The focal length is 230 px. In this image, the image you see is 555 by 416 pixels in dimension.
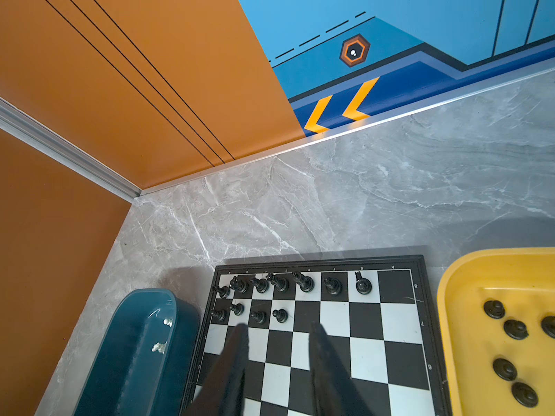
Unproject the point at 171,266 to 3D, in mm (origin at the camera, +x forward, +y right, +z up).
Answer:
(506, -228, -117)

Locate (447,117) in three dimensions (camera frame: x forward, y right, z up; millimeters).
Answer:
(361, 265, 133)

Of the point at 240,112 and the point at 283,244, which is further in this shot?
the point at 240,112

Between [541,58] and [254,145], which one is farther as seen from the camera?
[254,145]

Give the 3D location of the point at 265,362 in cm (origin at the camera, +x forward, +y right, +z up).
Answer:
(30.0, -1.6, -18.2)

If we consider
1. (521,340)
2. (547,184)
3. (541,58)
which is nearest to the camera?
(521,340)

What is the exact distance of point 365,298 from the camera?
280 mm

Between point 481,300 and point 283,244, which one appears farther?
point 283,244

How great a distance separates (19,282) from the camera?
52.6cm

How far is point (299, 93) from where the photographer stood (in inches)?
17.40

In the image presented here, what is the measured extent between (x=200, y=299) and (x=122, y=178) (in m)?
0.536

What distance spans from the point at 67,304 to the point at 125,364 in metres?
0.314

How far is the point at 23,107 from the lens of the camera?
0.545m

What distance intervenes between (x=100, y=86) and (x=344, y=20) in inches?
19.11

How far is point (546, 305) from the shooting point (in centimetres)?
21.6

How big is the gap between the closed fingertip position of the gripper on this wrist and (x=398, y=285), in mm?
226

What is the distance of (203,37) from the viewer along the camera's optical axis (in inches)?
14.89

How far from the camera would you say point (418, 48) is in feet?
1.174

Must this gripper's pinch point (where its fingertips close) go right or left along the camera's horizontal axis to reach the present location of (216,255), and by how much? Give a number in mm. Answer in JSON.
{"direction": "left", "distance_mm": 117}

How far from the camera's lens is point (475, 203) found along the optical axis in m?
0.289

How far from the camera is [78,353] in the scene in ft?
1.698

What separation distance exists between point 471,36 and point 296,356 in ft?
1.594

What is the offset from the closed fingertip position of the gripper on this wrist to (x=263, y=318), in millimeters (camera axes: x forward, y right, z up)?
(229, -18, -94)

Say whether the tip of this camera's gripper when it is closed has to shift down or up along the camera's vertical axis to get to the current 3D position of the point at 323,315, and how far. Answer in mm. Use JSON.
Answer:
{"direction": "down", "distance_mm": 77}

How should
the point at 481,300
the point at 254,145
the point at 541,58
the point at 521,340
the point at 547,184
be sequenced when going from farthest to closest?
1. the point at 254,145
2. the point at 541,58
3. the point at 547,184
4. the point at 481,300
5. the point at 521,340

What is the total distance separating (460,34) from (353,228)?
310 mm

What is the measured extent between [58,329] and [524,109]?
980 millimetres
